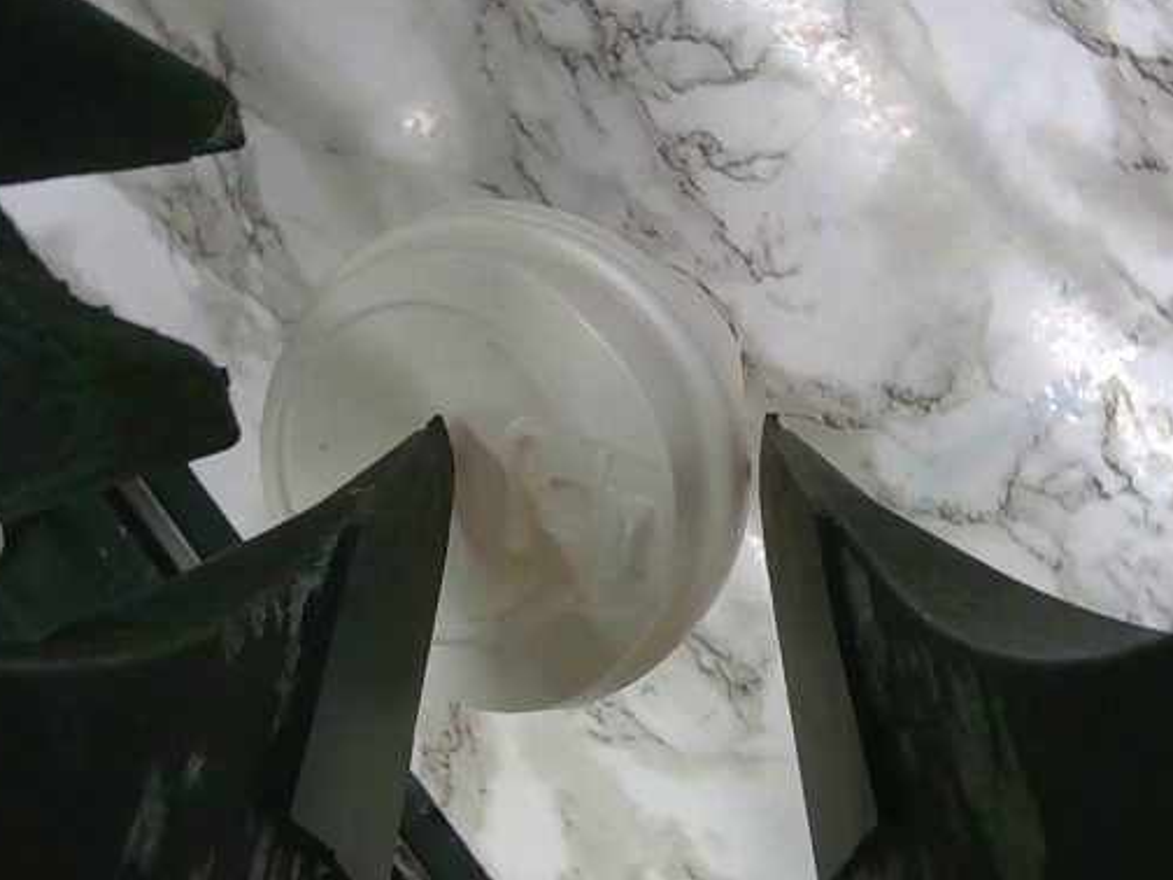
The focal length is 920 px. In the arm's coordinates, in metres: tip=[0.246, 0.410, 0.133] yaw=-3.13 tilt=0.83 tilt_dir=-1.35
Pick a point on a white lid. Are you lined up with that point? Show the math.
White lid: pixel (576, 359)
Where the gripper would land if lowered straight down: (604, 449)
Offset right in the image ~ -0.001 m
Offset up in the image ~ 0.016 m
Image right, in the arm's axes = (cos(yaw), sin(yaw)) = (cos(-3.13), sin(-3.13)) = (-1.000, -0.012)
Image up, in the arm's axes = (-sin(yaw), cos(yaw)) = (0.012, -1.000)
Move = offset right * image right + offset up * image up = -0.001 * (-1.000, -0.012) + 0.016 * (0.012, -1.000) = (0.001, -0.016) m
Goal = tip + move = (0.246, 0.410) + (0.001, -0.016) = (0.247, 0.394) m
Distance to move = sqrt(0.001**2 + (-0.016)**2) = 0.016 m
Lined up (within 0.02 m)? 0.016 < 0.02, so yes
